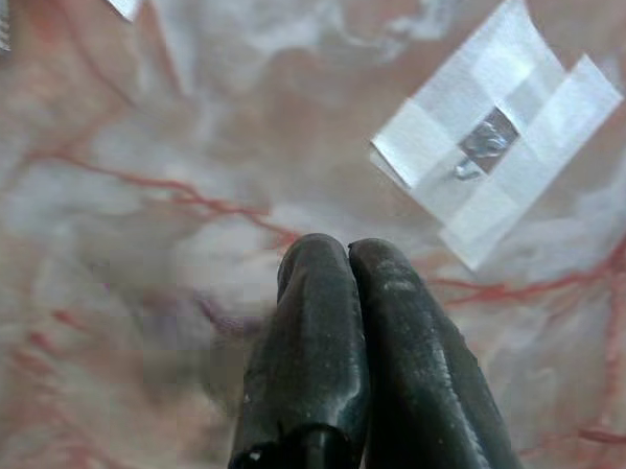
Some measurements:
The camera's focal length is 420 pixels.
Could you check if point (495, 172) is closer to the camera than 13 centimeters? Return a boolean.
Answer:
False
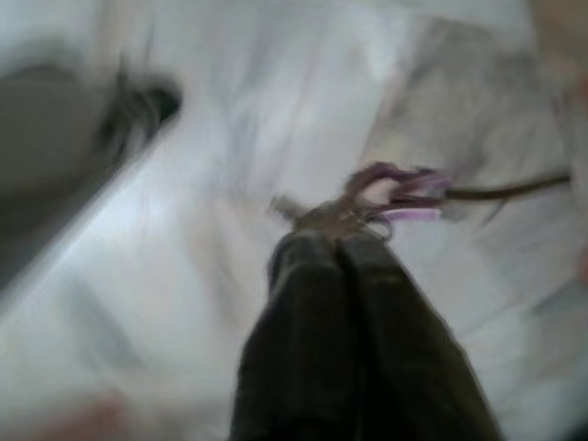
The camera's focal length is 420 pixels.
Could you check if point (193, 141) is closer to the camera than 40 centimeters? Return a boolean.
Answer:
False
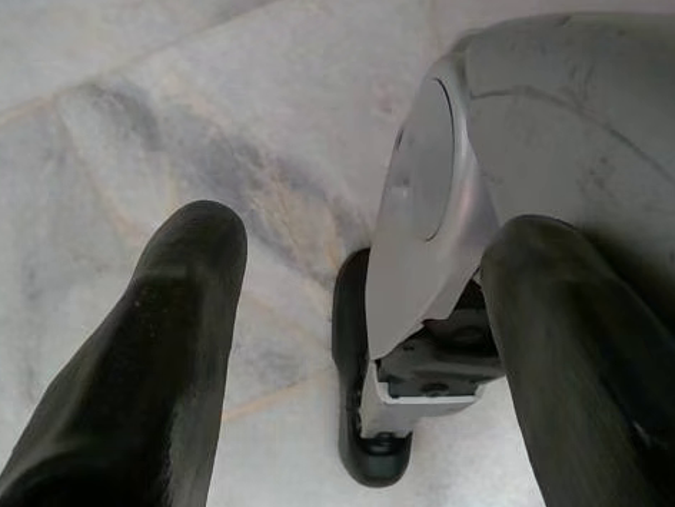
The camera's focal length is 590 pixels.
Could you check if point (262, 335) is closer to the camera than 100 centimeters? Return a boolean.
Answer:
True
